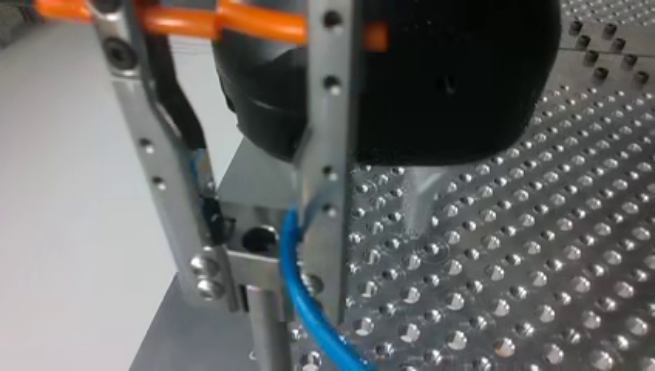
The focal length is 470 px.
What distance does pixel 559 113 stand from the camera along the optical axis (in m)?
0.333

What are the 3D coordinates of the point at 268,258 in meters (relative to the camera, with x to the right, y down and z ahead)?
(-0.011, 0.010, 0.081)

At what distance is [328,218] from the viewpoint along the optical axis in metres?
0.069

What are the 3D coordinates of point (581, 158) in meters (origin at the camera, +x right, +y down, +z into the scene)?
(0.157, -0.026, 0.298)

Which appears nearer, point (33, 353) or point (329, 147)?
point (329, 147)

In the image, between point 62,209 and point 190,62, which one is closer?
point 62,209

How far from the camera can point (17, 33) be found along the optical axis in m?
0.462

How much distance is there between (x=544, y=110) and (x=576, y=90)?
0.148 feet

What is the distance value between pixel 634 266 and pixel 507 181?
7.8cm

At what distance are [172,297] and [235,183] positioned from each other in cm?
8.1

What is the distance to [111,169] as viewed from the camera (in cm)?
30.8

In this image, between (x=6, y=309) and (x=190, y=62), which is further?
(x=190, y=62)

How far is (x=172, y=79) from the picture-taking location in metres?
0.061

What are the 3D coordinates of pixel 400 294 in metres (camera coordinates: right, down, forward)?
(0.032, 0.044, 0.220)

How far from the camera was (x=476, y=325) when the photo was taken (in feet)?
0.689

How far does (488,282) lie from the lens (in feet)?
0.742

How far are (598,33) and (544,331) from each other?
0.341m

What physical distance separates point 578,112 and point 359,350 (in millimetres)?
247

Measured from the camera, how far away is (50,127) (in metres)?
0.345

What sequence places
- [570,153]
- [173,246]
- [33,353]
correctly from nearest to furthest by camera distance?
[173,246]
[33,353]
[570,153]

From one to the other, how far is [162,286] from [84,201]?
0.293ft

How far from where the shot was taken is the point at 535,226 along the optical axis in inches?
9.97

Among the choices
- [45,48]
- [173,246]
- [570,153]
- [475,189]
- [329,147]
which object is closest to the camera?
[329,147]
